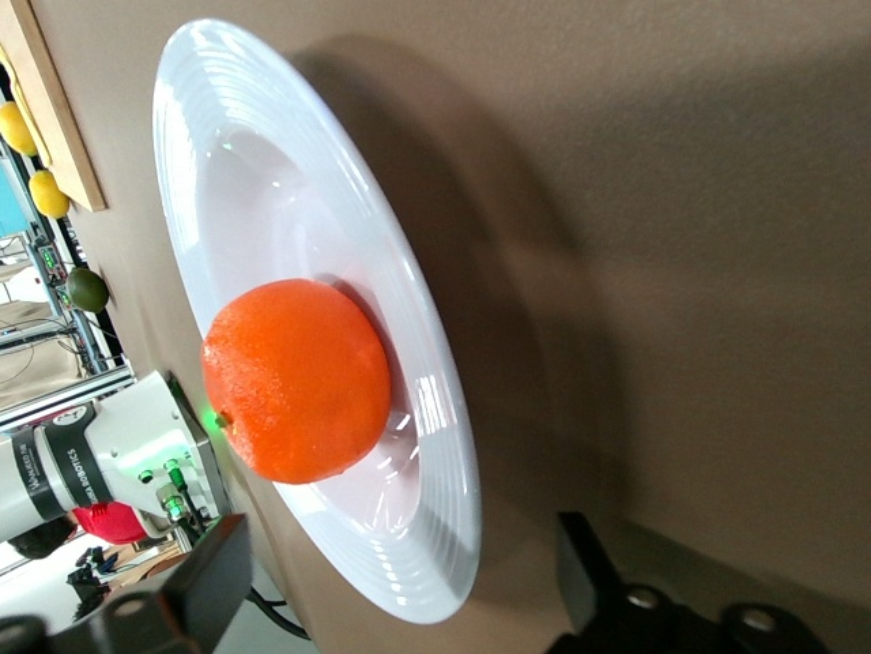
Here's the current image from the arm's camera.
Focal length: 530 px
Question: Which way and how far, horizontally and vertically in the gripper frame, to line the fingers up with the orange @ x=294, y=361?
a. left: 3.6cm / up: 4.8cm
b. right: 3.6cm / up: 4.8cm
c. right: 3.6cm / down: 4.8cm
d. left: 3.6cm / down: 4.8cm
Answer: a

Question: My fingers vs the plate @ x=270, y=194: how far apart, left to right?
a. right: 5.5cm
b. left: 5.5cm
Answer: b

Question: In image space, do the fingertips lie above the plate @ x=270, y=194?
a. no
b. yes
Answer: a

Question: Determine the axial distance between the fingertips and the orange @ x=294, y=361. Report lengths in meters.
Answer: 0.012m.

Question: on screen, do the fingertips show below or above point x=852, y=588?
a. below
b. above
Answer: b

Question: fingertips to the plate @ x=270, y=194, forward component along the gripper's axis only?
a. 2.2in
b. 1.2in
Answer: a

